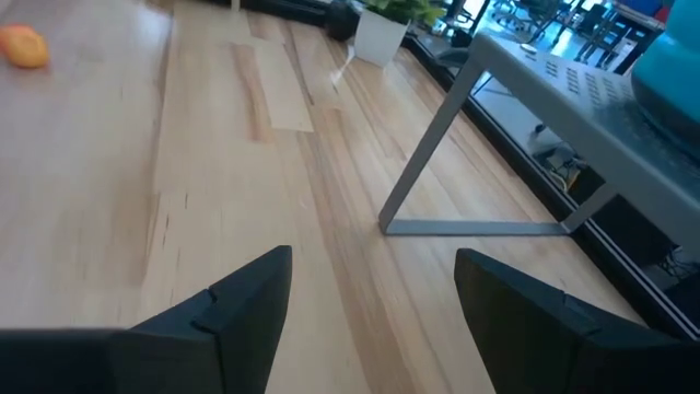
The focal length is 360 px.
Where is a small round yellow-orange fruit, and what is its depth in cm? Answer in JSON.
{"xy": [25, 48], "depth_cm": 27.2}
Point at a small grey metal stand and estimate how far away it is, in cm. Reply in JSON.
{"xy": [576, 96], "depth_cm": 14.7}
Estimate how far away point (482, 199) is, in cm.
36.2
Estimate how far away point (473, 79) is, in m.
0.193
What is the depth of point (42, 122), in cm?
24.9
